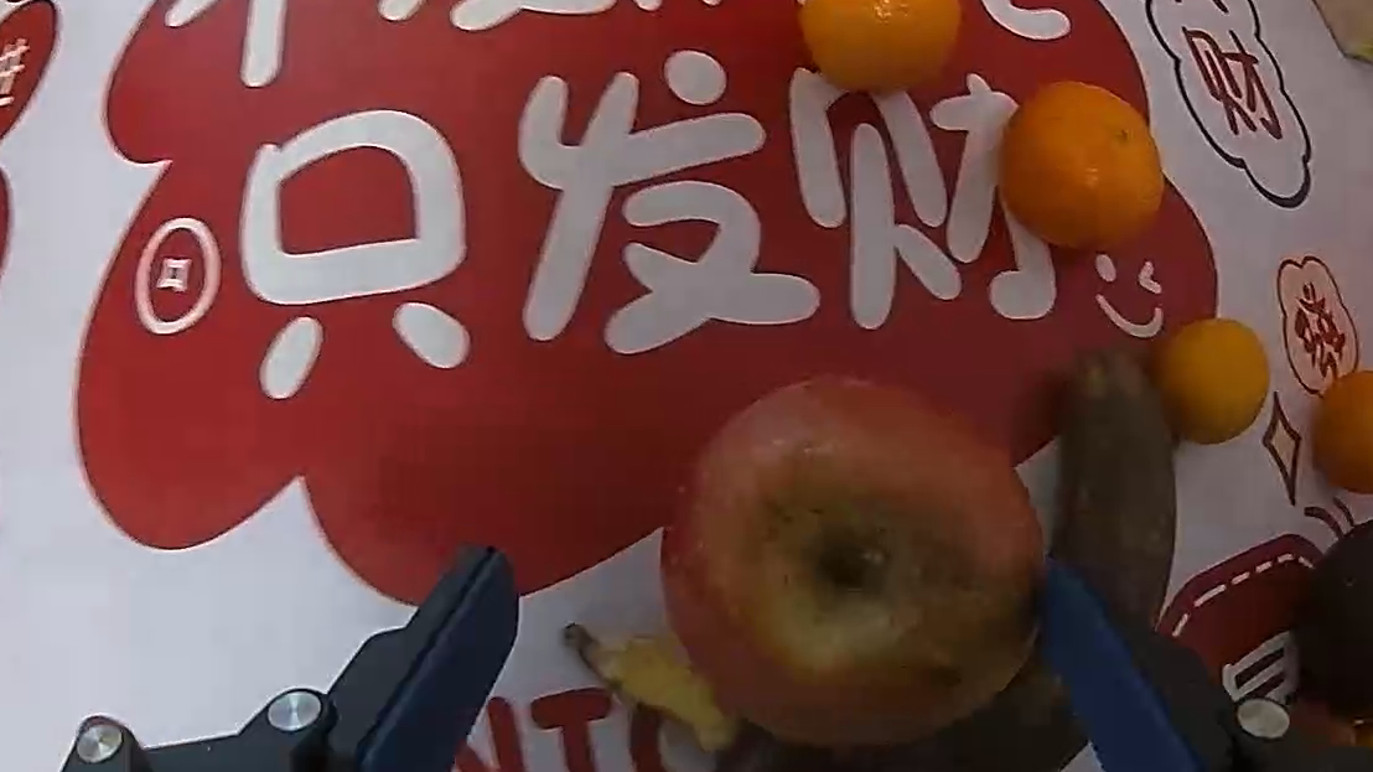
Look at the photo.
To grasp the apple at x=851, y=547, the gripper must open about 6.0 centimeters.
